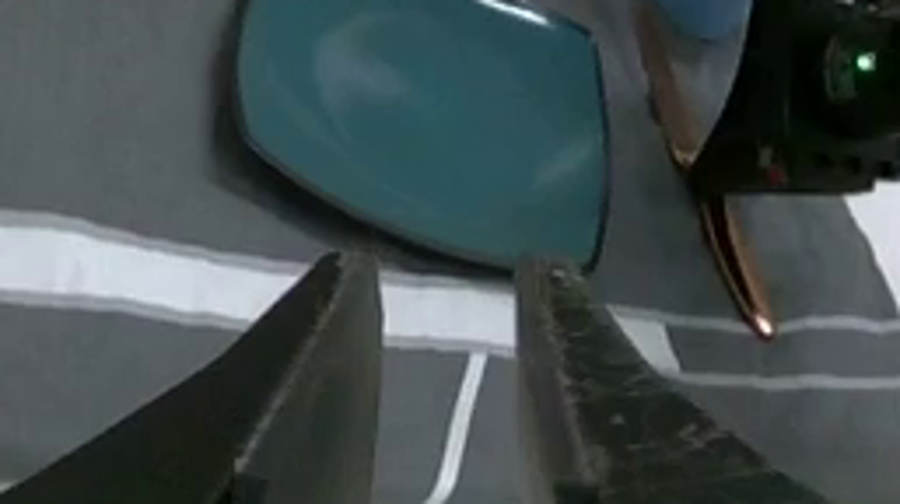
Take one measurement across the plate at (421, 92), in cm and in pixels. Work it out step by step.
True span: about 18.6 cm
Edge pixels: (237, 22), (606, 183)
Apparent span = sqrt((606 - 237)^2 + (183 - 22)^2) = 403 px
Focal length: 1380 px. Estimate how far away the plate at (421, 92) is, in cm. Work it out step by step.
Distance = focal length * true span / apparent span = 1380 * 18.6 / 403 = 63.7 cm
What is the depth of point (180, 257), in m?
0.52
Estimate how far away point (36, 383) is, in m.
0.46
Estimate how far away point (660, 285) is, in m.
0.64
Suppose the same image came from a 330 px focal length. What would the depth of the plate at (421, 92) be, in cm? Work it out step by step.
Distance = focal length * true span / apparent span = 330 * 18.6 / 403 = 15.2 cm
